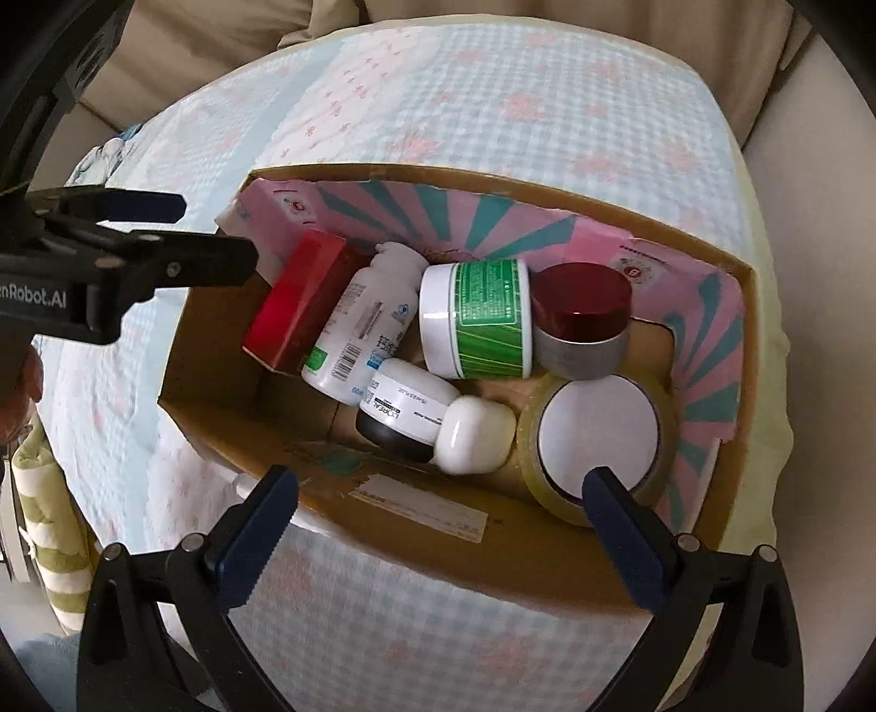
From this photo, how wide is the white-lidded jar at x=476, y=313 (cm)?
5.5 cm.
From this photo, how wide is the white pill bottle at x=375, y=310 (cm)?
4.5 cm.
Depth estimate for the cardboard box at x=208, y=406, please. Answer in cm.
19.1 cm.
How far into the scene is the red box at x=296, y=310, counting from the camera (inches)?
7.7 in.
